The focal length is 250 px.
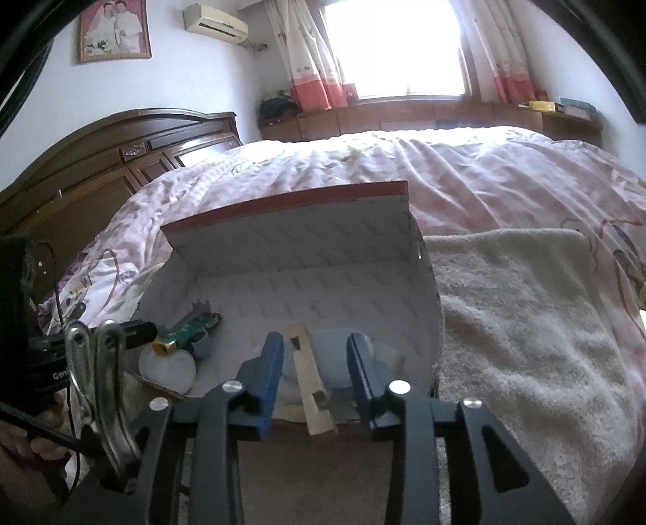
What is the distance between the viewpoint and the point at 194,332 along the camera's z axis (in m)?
0.203

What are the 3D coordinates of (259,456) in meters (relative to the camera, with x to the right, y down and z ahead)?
(-0.038, 0.128, 0.139)

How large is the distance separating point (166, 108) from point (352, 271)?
5.147 ft

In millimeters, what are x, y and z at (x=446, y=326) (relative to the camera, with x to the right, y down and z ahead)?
(108, 40, 175)

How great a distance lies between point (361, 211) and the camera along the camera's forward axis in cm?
20.3

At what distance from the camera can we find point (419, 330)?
17.9 cm

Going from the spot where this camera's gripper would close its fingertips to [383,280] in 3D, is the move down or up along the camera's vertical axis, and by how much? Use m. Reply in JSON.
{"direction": "up", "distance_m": 0.033}

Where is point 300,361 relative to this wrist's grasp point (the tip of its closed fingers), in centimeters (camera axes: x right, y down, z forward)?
(-0.8, 1.1, 0.2)

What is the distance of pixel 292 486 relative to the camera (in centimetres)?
11.9

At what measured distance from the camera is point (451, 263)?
219mm

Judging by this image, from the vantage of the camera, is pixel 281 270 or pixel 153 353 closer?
pixel 153 353

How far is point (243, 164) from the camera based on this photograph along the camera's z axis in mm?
856

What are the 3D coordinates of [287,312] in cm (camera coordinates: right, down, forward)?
(-2.3, 3.4, 23.0)

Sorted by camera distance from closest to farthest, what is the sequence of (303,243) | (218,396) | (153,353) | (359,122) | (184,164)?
(218,396)
(153,353)
(303,243)
(184,164)
(359,122)

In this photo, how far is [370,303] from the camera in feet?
0.694

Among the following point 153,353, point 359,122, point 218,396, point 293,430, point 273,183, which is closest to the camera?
point 218,396

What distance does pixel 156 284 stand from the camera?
0.253 m

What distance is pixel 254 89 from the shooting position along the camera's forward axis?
6.490 ft

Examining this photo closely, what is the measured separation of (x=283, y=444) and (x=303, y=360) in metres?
0.073

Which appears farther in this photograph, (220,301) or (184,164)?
(184,164)

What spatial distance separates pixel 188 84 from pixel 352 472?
206.0 centimetres

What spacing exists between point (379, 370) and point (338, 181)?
37.6cm

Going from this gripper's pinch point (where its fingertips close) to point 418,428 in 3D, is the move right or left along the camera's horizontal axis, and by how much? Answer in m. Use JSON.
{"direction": "right", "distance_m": 0.029}

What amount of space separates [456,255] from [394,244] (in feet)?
0.239

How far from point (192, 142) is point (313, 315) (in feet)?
5.259

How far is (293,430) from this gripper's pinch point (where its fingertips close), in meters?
0.074
